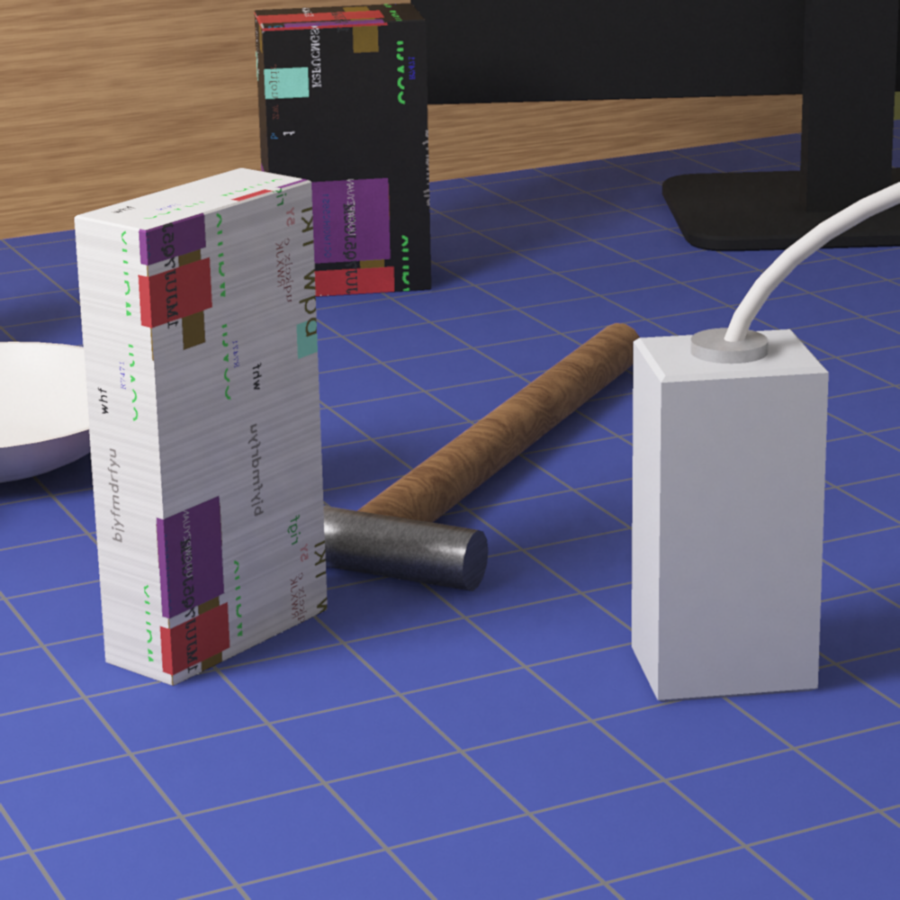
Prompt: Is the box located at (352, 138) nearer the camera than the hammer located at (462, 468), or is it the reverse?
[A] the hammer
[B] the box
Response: [A] the hammer

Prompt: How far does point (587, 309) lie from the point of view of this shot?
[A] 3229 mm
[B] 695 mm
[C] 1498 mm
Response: [C] 1498 mm

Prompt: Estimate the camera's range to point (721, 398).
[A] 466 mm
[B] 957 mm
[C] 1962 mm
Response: [B] 957 mm

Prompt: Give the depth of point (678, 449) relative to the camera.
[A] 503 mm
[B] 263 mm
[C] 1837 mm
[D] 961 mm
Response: [D] 961 mm

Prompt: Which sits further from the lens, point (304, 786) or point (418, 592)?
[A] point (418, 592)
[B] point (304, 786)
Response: [A] point (418, 592)

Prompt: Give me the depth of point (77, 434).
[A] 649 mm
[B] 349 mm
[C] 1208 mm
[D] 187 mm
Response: [C] 1208 mm

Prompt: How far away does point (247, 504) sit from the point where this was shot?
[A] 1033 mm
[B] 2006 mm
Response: [A] 1033 mm

